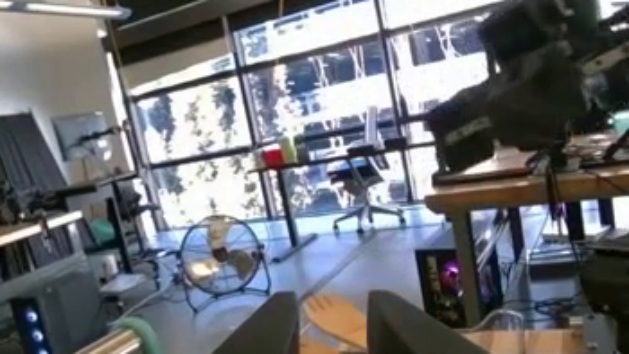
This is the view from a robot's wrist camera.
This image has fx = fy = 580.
**Question:** Could you estimate how far point (608, 274) is from the camera, in feet? Number only.
**Answer:** 1.9

**Question:** Quick one: depth of point (108, 83), in feet? Number only.
**Answer:** 17.1

**Question:** Need to know the nearer one: point (410, 44) or point (509, 72).
**Answer:** point (509, 72)

**Question:** What's the camera's distance to point (611, 63), in feet? Number only.
**Answer:** 1.5

**Question:** In this picture, how far from the camera is point (306, 27), in feet? Number only.
**Answer:** 15.7

